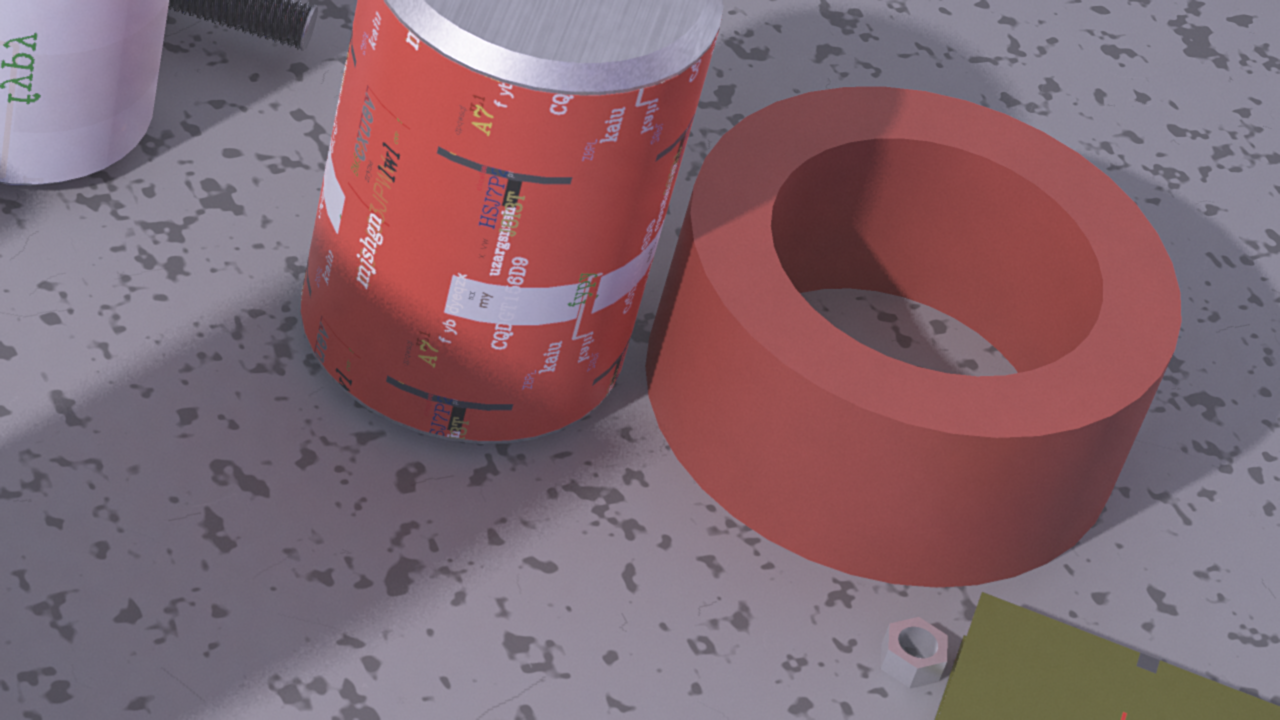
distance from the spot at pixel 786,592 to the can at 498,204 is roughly 0.11m
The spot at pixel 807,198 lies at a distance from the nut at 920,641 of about 0.11m.
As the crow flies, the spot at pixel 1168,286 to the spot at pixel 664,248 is 0.12m.
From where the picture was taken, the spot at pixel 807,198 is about 0.78m away.
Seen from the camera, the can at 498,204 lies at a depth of 0.70m.
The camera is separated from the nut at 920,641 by 0.73m.
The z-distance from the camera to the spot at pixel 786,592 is 0.74m.
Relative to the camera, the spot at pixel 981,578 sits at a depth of 0.75m.
